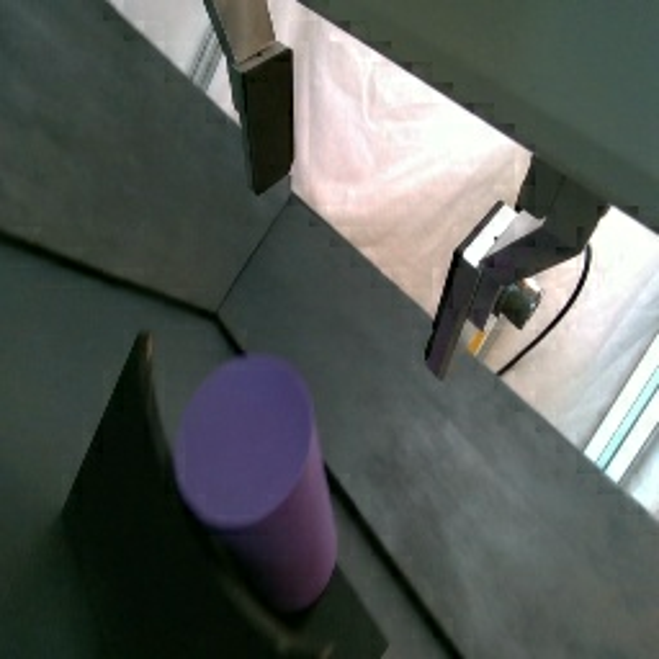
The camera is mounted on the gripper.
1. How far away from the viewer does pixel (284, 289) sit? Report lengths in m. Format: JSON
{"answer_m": 0.496}
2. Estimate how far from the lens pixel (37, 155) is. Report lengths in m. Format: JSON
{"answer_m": 0.324}
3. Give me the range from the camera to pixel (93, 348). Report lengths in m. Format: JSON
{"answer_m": 0.284}
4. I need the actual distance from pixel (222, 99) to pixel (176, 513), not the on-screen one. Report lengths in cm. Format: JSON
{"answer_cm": 89.2}
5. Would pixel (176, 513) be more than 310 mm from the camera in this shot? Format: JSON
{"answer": false}
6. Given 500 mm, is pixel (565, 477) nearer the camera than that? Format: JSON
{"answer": true}
